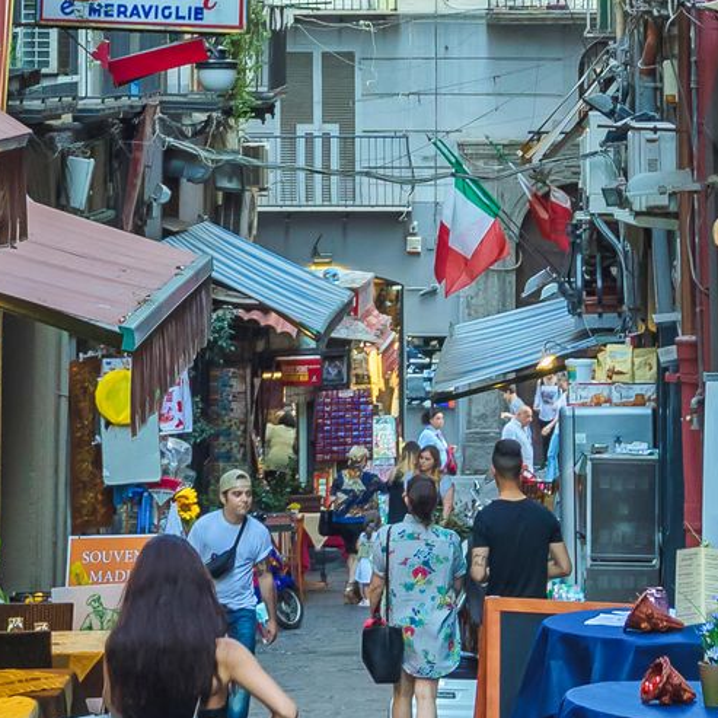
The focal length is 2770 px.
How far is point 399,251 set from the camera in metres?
42.1

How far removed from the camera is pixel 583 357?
28.3 metres

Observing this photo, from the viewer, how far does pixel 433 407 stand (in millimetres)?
34815

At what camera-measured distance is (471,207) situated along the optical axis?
31478mm

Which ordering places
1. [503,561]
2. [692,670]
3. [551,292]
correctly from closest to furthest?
1. [692,670]
2. [503,561]
3. [551,292]

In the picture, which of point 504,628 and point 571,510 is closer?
point 504,628

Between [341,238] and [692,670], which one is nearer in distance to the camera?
[692,670]

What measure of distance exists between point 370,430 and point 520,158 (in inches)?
153

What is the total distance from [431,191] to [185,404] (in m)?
17.4

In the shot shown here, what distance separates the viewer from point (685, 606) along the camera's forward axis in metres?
9.70

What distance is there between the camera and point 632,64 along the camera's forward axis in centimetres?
2408

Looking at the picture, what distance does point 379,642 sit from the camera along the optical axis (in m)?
14.4

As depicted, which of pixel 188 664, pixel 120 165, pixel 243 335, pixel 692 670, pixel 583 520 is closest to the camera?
pixel 188 664

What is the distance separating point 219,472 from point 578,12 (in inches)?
520

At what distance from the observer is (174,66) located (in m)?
22.6

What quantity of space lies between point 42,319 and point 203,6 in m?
8.02

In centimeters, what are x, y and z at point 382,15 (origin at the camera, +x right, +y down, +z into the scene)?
(35, -518, 4183)

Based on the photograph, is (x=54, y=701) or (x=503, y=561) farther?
(x=503, y=561)

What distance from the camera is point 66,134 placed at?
22.8m

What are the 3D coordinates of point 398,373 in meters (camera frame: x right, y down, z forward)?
(0.61, 0.23, 43.19)

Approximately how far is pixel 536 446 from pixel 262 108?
6.38 m

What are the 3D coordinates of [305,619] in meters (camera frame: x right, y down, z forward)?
(-0.50, 2.43, 25.78)

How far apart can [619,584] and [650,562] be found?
0.89 feet
